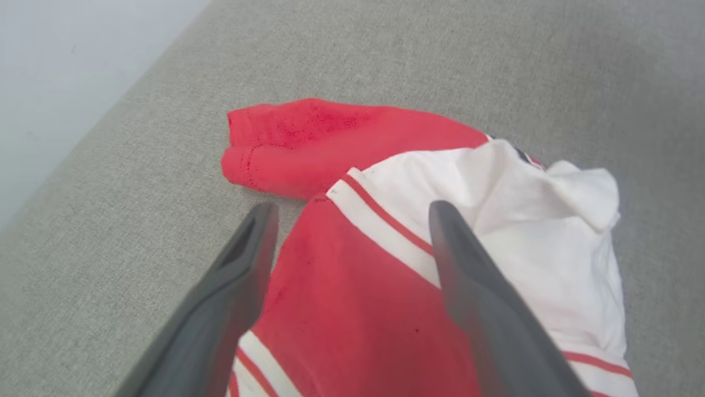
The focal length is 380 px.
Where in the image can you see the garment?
(354, 308)

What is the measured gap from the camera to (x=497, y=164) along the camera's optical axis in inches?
5.64

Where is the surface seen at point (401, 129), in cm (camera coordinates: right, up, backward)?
(2.7, 3.9, -21.3)

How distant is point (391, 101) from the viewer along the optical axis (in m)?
0.268

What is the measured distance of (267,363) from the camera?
5.61 inches

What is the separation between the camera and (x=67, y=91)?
1.565 ft

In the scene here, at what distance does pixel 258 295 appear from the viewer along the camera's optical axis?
0.088 metres

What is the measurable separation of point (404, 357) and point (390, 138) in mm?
116

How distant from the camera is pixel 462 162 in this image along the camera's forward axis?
0.151 meters

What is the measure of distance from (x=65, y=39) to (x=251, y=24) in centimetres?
27.0

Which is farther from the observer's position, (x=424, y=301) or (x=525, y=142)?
(x=525, y=142)

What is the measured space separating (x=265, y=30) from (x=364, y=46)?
0.103 metres

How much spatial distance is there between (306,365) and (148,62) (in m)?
0.565

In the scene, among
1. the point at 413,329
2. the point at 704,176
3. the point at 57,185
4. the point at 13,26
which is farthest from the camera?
the point at 13,26

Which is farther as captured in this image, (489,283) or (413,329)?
(413,329)

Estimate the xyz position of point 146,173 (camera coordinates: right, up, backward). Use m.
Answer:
(-0.152, 0.018, -0.285)

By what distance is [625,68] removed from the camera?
0.832 ft

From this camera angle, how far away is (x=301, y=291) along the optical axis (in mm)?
147
